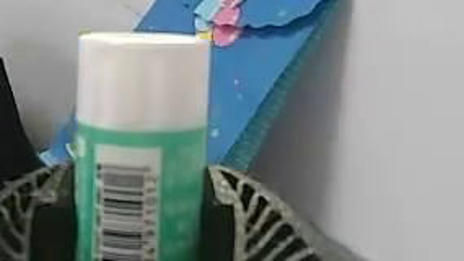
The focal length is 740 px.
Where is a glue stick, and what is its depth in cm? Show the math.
Pixel: (140, 119)
Endpoints: (77, 230), (198, 234)
Apparent size = sqrt((198 - 77)**2 + (234 - 230)**2) = 121 px
True size ~ 2.0 cm
Depth = focal length * true size / apparent size = 740 * 2.0 / 121 = 12.2 cm
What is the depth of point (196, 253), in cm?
12.0
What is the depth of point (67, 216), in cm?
12.0
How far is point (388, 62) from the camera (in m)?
0.560
